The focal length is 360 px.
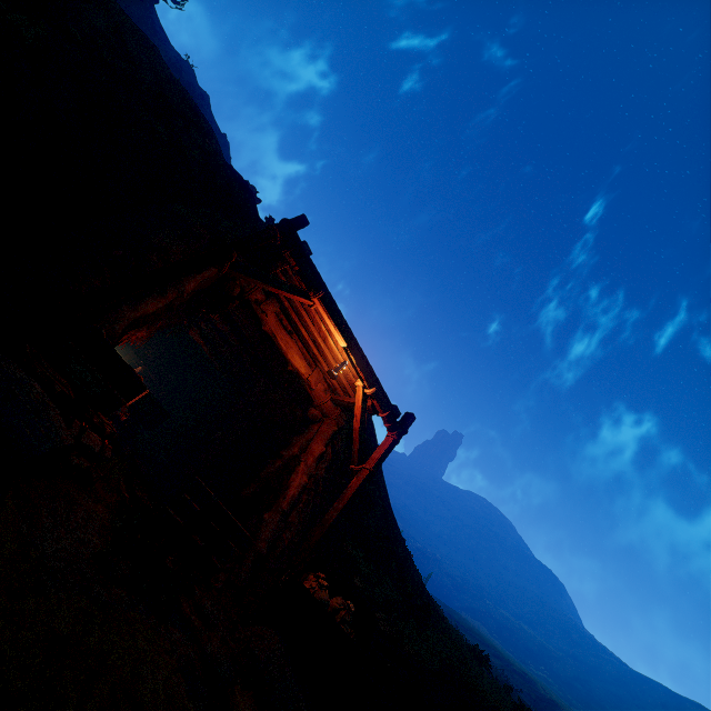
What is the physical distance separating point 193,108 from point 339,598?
13.4 metres

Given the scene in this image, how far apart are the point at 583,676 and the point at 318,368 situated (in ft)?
346

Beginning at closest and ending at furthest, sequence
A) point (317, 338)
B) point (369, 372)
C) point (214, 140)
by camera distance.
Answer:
point (369, 372) → point (317, 338) → point (214, 140)

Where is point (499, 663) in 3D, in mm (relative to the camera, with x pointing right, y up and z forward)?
(18995, -40704, 46938)

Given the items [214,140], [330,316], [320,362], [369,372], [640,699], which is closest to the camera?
[330,316]

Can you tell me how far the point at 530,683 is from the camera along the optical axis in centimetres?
4859

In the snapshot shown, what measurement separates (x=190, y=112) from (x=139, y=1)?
28992 millimetres

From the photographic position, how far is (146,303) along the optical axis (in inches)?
233

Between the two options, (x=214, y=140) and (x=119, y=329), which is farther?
(x=214, y=140)

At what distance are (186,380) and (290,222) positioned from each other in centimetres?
1656

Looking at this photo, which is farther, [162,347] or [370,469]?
[162,347]

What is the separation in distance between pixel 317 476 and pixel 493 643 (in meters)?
75.9

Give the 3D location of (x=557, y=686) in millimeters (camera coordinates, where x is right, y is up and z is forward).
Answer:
(38143, -62521, 67250)

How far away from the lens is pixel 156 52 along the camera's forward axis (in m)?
10.6

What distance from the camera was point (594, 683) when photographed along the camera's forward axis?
73.7 m

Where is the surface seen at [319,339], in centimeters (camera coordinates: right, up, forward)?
(-84, 37, 823)

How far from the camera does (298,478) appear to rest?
25.8 feet

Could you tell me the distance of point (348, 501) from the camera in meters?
6.92

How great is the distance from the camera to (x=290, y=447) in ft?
29.8

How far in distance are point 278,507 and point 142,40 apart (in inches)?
516

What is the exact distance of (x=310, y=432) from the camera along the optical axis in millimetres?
9375

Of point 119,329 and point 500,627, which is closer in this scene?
point 119,329

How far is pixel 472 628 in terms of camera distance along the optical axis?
203 ft
